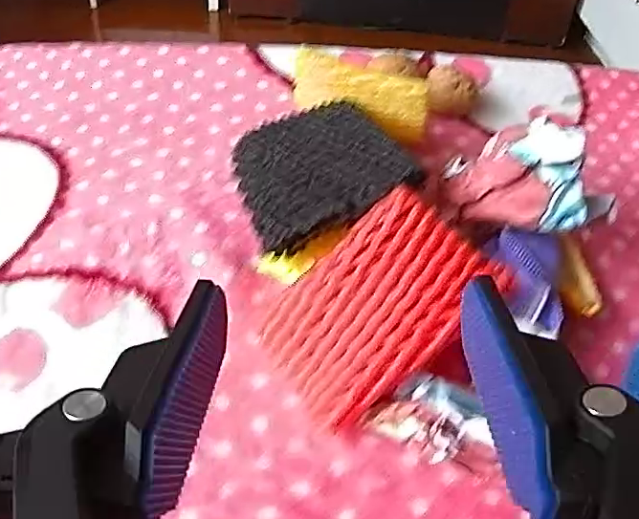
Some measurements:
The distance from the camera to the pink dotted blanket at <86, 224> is 11 in.
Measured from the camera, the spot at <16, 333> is 10 in away.
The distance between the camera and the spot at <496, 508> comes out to 8 in.
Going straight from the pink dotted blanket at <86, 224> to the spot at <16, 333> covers 3 in.
